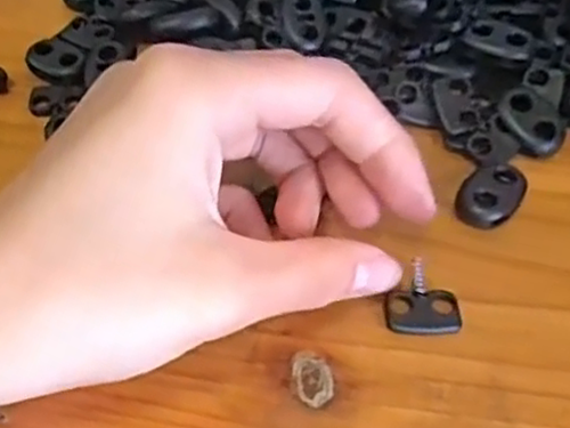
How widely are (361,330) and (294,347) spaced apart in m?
0.02

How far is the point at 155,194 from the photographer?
151 mm

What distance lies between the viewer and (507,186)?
0.23 metres

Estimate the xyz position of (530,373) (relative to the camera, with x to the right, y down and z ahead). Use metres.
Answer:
(0.057, 0.039, 0.197)

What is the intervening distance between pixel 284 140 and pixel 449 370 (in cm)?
7.1

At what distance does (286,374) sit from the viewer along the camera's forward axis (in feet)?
0.62

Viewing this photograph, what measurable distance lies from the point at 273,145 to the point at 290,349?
0.180 feet

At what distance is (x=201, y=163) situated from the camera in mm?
159

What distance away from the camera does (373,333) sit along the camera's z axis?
0.653 ft

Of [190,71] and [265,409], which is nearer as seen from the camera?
[190,71]

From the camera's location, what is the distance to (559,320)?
20.8 cm

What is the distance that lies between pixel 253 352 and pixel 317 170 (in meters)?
0.05

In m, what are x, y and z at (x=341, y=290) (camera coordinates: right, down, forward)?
(0.013, 0.018, 0.187)

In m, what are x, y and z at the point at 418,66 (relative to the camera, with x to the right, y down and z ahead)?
(0.039, -0.044, 0.253)

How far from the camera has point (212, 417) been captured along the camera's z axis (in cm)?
18.1

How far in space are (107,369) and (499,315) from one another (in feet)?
0.34

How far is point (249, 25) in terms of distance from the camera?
25.7cm

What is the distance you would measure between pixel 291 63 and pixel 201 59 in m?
0.02

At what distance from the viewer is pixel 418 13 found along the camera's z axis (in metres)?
0.25
